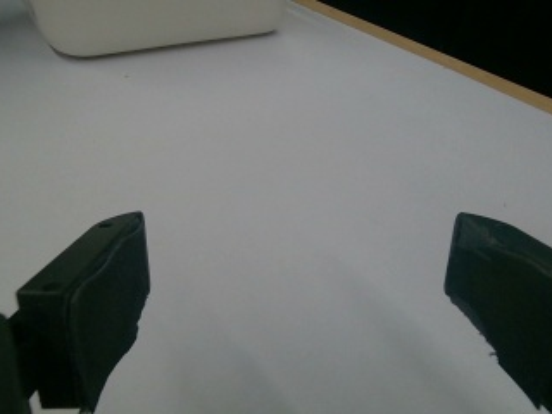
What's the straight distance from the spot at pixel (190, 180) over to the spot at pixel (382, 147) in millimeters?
139
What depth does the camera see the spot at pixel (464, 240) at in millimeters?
91
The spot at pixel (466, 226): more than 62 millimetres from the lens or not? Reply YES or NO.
YES.
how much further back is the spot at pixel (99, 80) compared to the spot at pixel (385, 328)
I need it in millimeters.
133
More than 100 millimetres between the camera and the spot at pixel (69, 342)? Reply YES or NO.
NO.
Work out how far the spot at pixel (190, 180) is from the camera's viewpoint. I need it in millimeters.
221
